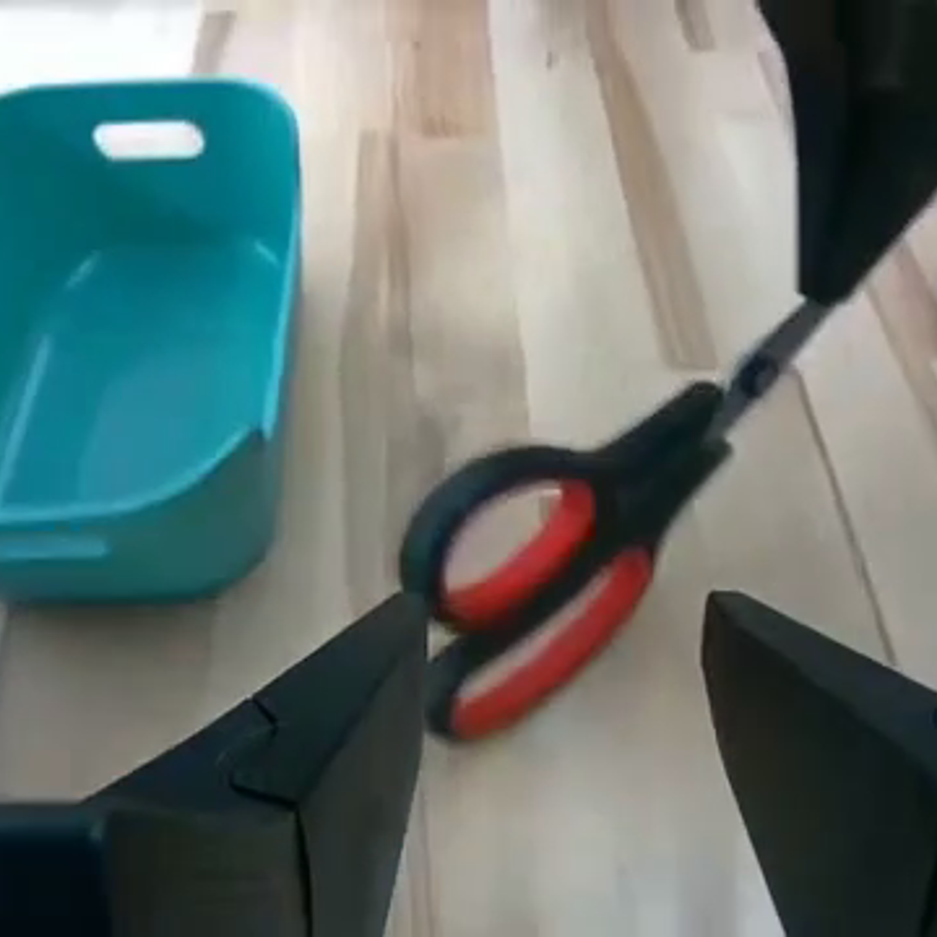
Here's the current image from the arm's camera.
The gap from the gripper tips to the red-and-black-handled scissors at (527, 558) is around seven centimetres.
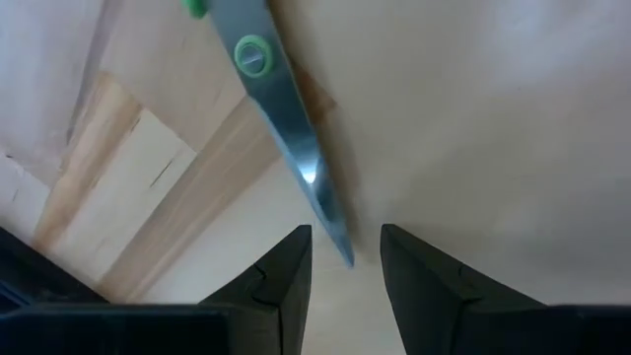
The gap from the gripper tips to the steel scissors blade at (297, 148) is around four centimetres.
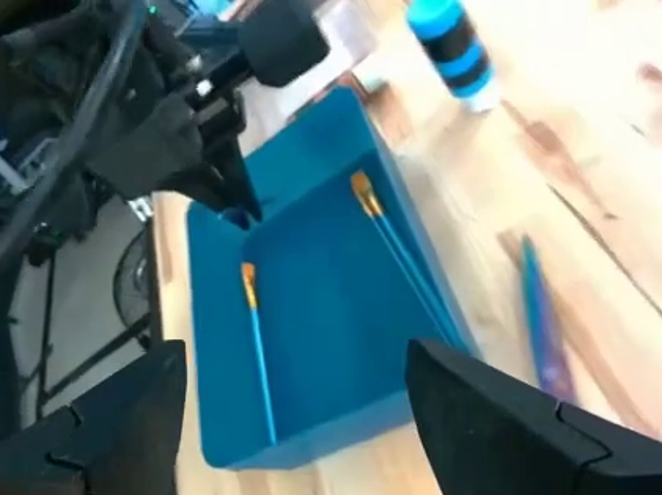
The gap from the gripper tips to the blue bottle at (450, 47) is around thirty centimetres.
